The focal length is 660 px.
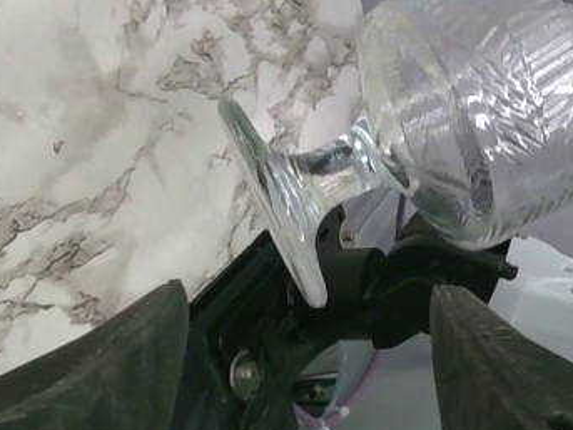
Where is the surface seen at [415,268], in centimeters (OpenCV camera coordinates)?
(7.6, 3.2, 38.2)

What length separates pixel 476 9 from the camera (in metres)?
0.142

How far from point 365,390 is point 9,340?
0.361 metres

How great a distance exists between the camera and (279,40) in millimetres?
478

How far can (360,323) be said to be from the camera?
40.7 cm

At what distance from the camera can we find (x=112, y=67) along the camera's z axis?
32.7 cm

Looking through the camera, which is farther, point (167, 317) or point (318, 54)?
point (318, 54)

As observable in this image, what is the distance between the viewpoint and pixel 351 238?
549 mm

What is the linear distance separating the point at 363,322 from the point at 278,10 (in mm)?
235

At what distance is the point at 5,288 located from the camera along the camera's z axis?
0.266 m

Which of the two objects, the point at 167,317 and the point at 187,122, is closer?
the point at 167,317

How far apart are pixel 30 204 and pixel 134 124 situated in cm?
7.8

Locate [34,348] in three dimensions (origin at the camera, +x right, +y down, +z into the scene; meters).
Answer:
(-0.103, 0.055, 0.275)

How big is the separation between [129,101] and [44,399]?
0.879 feet

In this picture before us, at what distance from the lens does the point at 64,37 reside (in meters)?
0.301

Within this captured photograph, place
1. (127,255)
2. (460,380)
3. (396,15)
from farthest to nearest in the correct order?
(127,255)
(396,15)
(460,380)

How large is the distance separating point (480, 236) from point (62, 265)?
0.199 metres

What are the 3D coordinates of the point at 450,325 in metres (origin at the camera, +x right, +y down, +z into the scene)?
(0.029, 0.019, 0.113)

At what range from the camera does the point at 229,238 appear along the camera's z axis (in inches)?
15.96

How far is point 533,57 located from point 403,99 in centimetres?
2.9

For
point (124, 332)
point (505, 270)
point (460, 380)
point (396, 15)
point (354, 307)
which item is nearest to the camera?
point (460, 380)

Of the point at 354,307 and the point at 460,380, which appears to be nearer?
the point at 460,380

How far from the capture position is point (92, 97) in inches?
12.37
